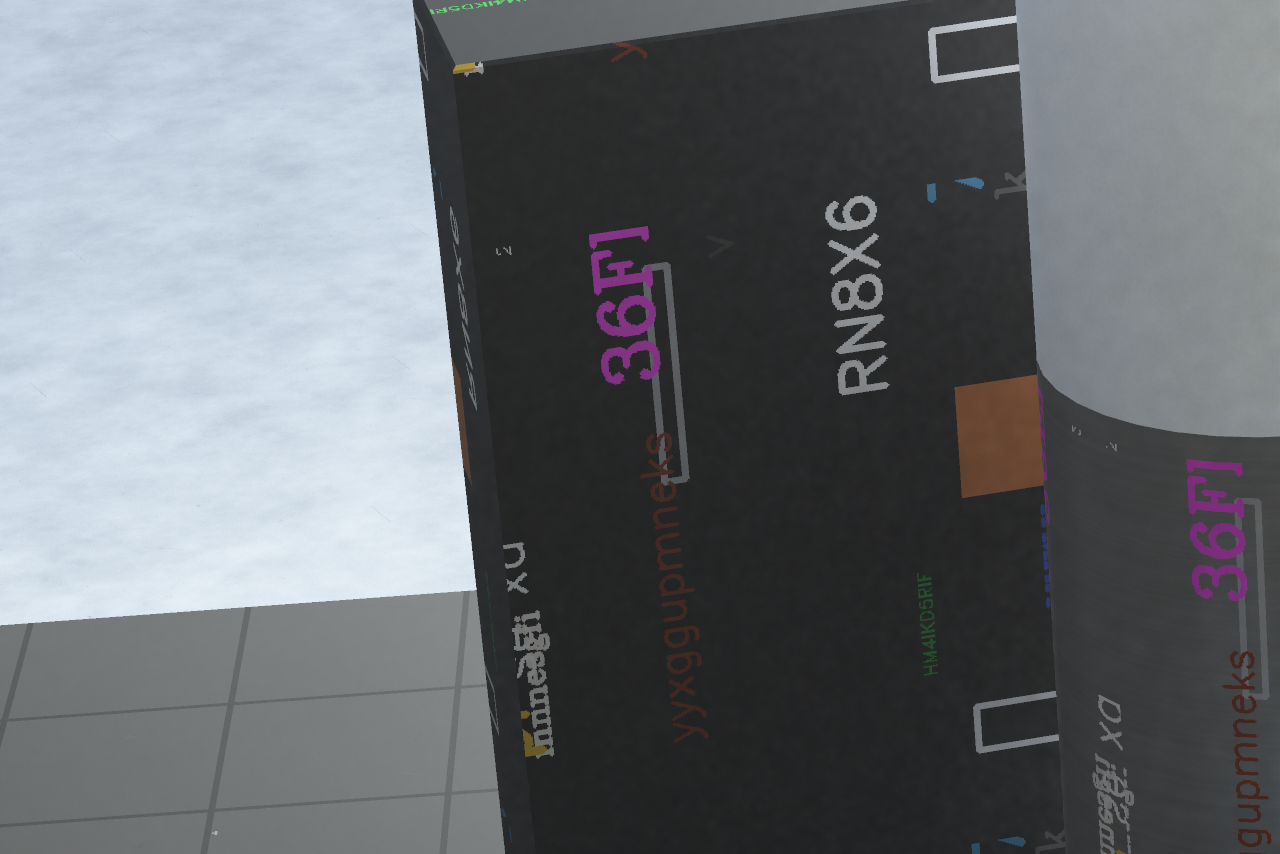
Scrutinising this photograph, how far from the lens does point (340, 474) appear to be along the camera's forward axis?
2926 millimetres

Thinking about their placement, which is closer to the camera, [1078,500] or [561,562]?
[1078,500]

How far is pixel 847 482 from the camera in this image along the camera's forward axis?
1.040m

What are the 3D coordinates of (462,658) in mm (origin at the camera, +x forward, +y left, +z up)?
(1217, 42, -55)

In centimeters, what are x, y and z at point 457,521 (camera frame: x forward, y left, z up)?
(285.2, 10.1, -5.2)

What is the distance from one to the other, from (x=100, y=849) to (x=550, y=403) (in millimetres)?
187

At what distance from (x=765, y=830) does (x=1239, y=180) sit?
0.742 feet

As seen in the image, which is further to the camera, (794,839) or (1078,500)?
(794,839)

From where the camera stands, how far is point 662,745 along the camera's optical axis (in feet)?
3.460

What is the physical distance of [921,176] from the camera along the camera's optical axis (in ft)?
3.339

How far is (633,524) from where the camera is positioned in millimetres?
1035

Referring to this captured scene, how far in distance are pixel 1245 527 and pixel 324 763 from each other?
314 millimetres

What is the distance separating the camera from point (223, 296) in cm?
319.3

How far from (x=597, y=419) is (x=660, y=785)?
3.28 inches

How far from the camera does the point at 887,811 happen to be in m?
1.070

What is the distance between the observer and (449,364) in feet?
10.042

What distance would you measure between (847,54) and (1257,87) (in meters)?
0.134

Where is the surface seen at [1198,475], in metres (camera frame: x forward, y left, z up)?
(0.922, -0.100, -0.009)

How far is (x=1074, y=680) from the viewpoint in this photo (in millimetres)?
965

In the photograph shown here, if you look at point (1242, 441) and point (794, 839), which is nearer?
point (1242, 441)
